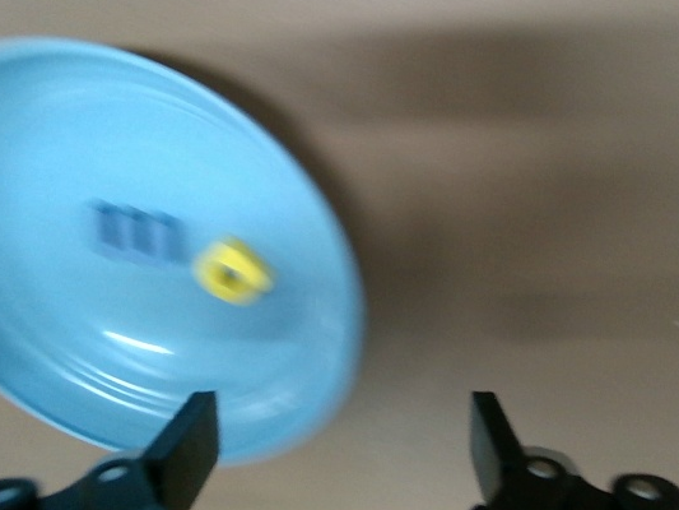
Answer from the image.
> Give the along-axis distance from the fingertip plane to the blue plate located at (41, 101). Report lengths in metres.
0.030 m
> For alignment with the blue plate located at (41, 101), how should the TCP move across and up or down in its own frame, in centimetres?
11.6 cm to the left / 10.5 cm up
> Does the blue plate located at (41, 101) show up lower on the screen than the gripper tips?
no
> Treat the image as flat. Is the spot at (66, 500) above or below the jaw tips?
below
